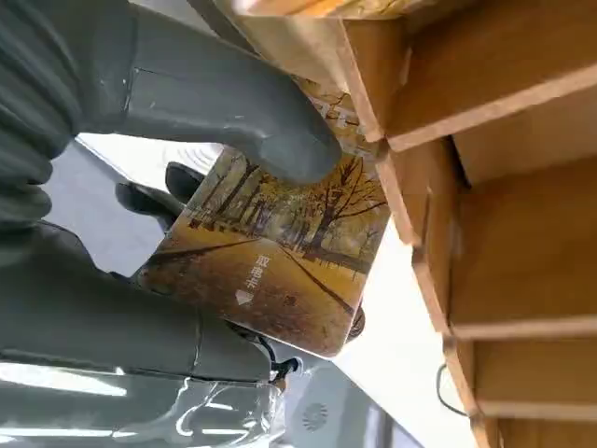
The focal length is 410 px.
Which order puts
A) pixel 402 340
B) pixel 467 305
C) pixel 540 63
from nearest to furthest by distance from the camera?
pixel 540 63, pixel 467 305, pixel 402 340

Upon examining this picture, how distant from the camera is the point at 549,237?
0.314ft

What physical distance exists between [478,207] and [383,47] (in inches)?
2.19

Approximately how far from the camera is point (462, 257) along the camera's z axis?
107mm

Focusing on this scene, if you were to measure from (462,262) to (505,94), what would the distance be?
4.9cm

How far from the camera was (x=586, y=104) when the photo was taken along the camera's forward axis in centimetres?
9.7

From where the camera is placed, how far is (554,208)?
101 mm

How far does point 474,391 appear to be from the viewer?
10.1 cm

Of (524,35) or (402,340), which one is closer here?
(524,35)

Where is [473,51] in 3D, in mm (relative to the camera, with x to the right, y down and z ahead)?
(40, -39, 88)

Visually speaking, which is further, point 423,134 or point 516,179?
point 516,179

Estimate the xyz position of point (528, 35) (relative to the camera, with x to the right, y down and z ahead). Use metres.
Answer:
(0.047, -0.039, 0.079)

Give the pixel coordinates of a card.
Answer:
[271, 259]

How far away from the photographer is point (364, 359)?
0.340m

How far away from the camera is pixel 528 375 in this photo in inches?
3.80

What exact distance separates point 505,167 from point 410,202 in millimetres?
47

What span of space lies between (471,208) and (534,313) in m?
0.042

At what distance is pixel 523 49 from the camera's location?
7.7 cm
